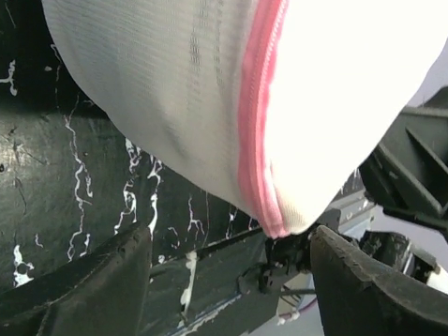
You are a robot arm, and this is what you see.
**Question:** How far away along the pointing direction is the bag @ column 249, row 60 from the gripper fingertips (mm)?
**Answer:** 11 mm.

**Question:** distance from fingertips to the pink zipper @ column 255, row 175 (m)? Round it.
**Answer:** 0.03 m.

